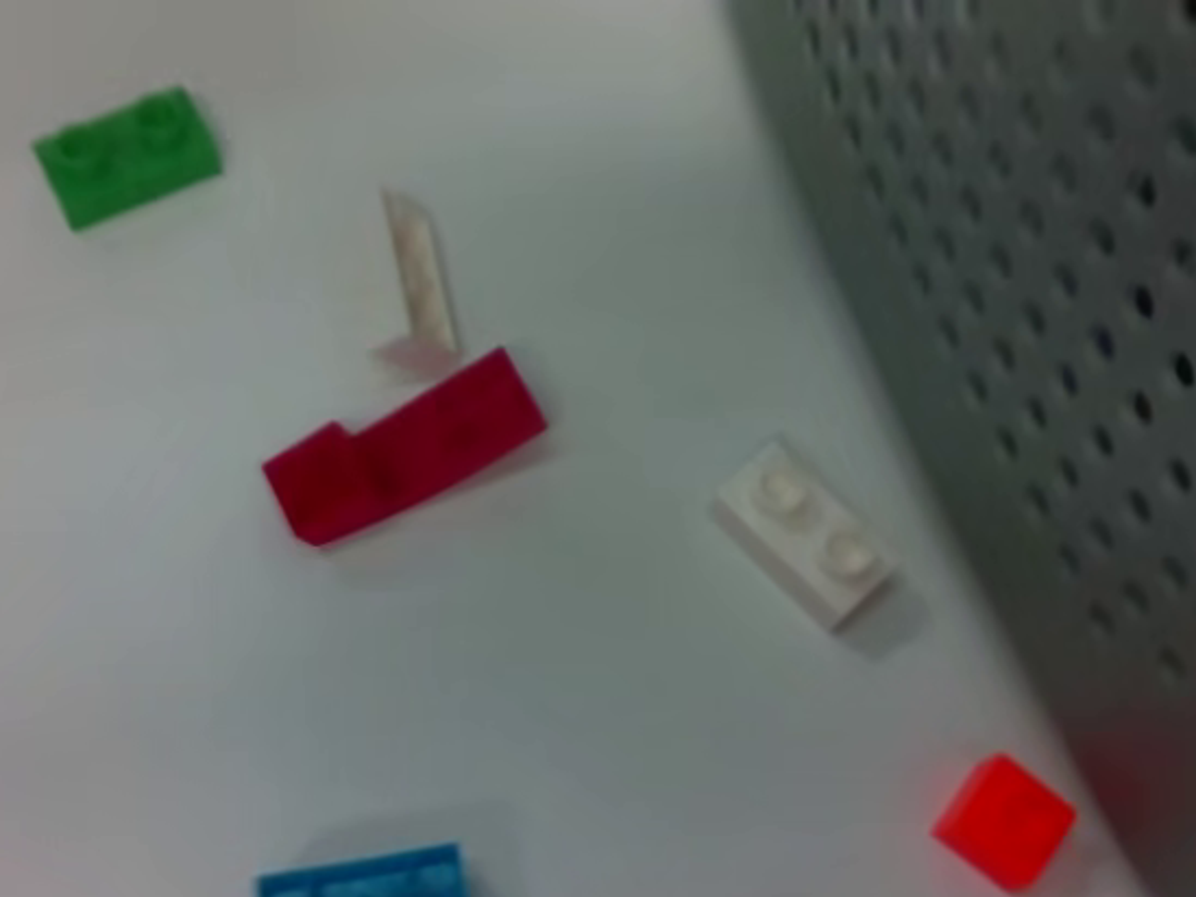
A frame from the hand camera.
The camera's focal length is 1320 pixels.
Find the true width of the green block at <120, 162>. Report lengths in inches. 0.7 inches
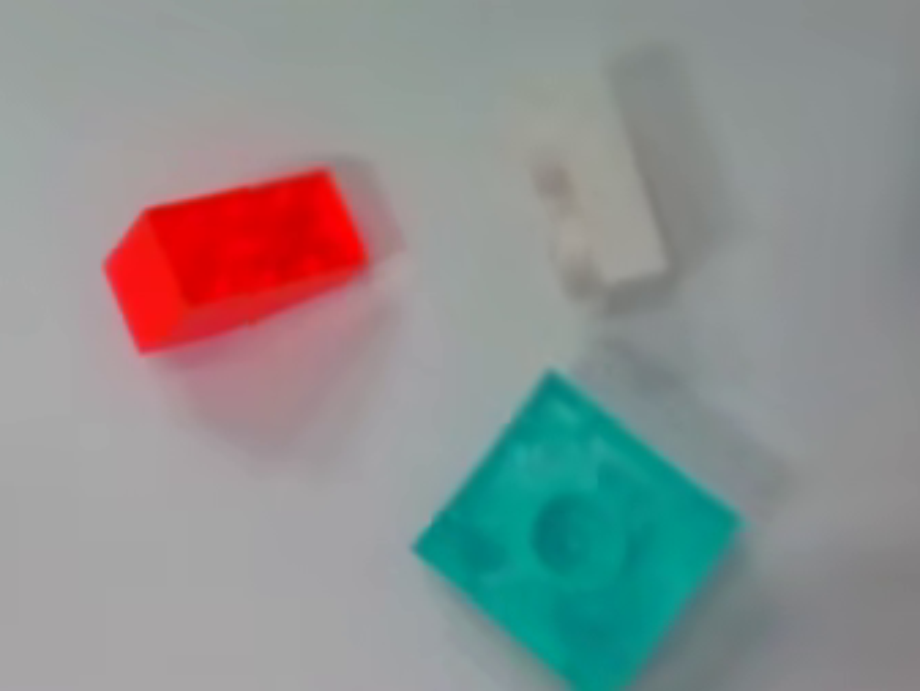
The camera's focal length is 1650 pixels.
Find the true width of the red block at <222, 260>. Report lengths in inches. 0.7 inches
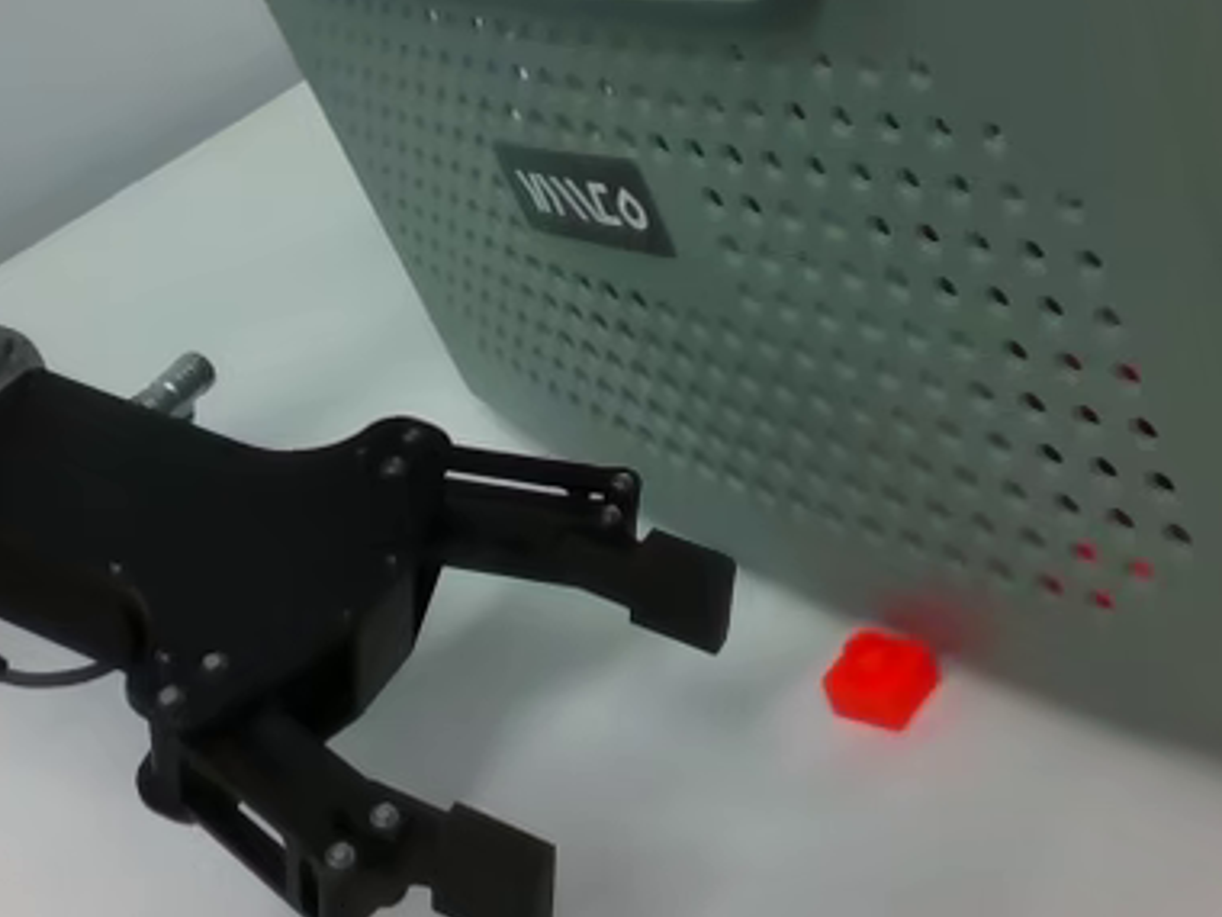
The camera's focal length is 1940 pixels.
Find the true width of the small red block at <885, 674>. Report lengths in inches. 0.7 inches
